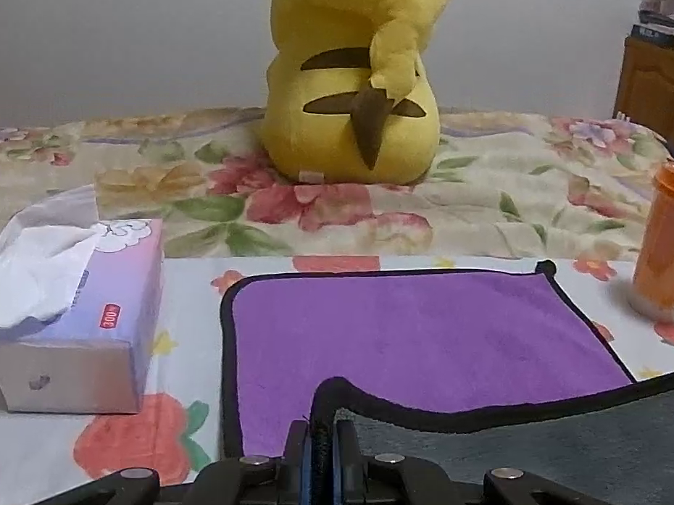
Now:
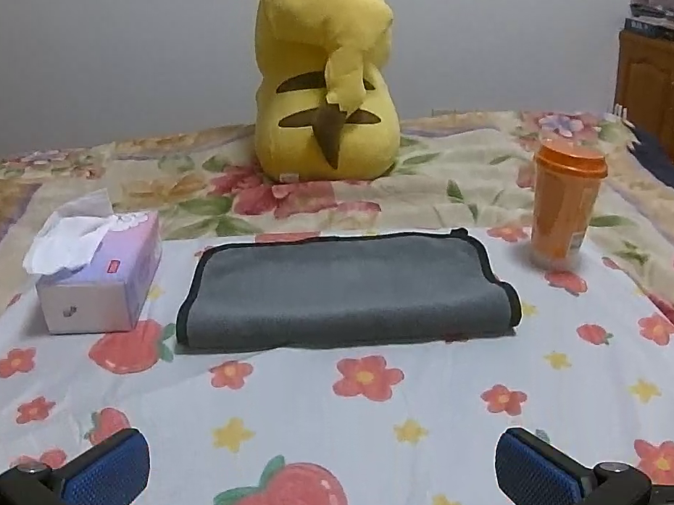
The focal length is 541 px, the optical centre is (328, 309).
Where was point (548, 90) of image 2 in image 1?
[548, 93]
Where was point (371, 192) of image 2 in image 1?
[413, 201]
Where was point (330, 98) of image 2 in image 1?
[376, 81]
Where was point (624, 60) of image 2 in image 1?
[628, 67]
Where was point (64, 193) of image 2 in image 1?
[23, 183]
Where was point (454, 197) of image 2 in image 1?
[509, 213]
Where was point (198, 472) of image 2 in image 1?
out of view
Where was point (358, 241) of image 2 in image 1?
[431, 276]
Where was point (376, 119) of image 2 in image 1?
[421, 112]
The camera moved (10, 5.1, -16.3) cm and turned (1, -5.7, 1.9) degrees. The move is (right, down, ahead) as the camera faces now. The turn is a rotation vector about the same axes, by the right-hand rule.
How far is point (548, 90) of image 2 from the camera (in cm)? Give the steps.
Same point in image 1: (548, 93)
Lens distortion: too large to triangulate
Depth: about 180.5 cm
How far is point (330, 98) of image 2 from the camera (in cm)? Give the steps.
Same point in image 1: (376, 81)
Lens distortion: too large to triangulate
Depth: about 74.2 cm
